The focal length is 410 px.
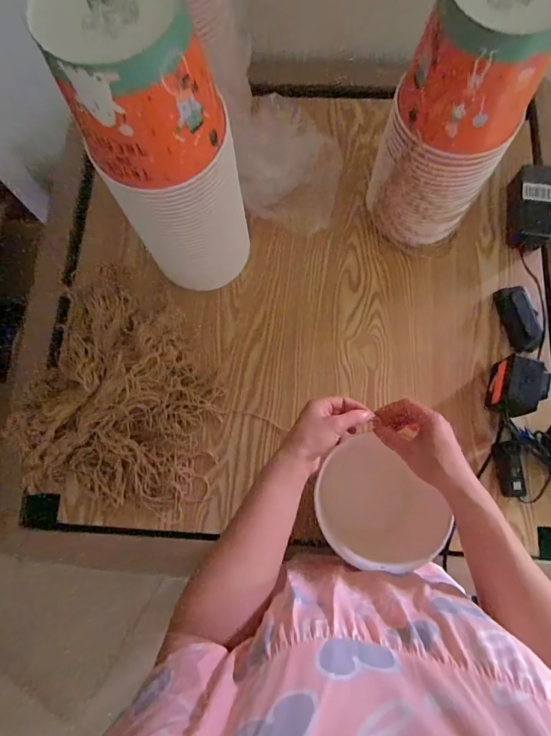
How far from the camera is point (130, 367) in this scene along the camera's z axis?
60.4 centimetres

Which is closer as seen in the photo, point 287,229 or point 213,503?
point 213,503

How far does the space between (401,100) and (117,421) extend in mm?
570

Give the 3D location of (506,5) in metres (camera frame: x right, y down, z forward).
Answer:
(0.227, -0.356, 0.406)

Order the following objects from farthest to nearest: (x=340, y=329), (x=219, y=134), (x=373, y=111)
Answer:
(x=373, y=111) > (x=340, y=329) > (x=219, y=134)

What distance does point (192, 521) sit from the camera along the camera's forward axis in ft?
1.976

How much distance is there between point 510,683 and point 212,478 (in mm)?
434

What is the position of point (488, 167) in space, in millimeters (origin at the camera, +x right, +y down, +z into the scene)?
(284, -266, 545)

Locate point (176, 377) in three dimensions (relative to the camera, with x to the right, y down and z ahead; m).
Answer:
(-0.152, 0.016, 0.626)

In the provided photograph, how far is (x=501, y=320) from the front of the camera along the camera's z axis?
2.153 ft

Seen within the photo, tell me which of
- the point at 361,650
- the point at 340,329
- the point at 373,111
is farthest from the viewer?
the point at 373,111

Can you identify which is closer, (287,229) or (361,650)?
(361,650)

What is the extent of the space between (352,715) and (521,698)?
0.111 metres

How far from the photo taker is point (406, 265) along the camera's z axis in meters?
0.700

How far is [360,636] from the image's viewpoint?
307 millimetres

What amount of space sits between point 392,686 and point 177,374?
47.4cm

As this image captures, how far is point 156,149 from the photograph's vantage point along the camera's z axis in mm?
406

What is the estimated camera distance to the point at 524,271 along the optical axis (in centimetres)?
66.4

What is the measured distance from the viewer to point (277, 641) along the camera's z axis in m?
0.302

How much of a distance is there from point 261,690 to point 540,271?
0.702 meters

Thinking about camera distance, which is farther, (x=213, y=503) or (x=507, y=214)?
(x=507, y=214)

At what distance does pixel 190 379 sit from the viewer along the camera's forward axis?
634 millimetres

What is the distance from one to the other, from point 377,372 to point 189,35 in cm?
47.7
